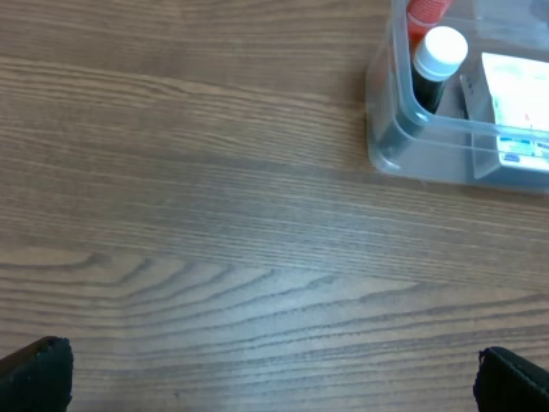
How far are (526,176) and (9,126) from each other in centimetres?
42.3

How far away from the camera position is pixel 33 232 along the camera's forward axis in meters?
0.310

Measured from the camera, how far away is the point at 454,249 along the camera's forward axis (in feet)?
1.160

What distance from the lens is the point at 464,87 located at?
1.295 ft

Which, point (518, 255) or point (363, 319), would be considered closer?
point (363, 319)

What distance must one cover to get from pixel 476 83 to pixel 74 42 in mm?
356

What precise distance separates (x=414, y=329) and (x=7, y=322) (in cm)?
29.3

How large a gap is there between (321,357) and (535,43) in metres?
0.325

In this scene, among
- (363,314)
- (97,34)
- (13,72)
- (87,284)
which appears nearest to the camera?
(87,284)

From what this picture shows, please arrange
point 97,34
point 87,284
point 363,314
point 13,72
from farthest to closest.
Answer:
point 97,34
point 13,72
point 363,314
point 87,284

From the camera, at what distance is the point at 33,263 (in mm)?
302

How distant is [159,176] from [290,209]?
0.354ft

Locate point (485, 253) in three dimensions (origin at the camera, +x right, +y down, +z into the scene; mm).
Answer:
(177, 40, 356)

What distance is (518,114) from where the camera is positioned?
13.97 inches

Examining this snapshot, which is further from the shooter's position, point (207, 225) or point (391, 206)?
point (391, 206)

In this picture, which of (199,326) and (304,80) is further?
(304,80)

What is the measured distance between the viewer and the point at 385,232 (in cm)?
35.0

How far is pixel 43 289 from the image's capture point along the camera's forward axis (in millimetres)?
297

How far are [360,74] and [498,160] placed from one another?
0.483 feet

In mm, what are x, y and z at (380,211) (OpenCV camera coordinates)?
(89, 5, 356)

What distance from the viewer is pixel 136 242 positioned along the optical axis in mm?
318

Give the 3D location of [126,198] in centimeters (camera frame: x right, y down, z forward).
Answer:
(-11.4, -0.5, 32.9)

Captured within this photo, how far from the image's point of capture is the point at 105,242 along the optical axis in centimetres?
31.5
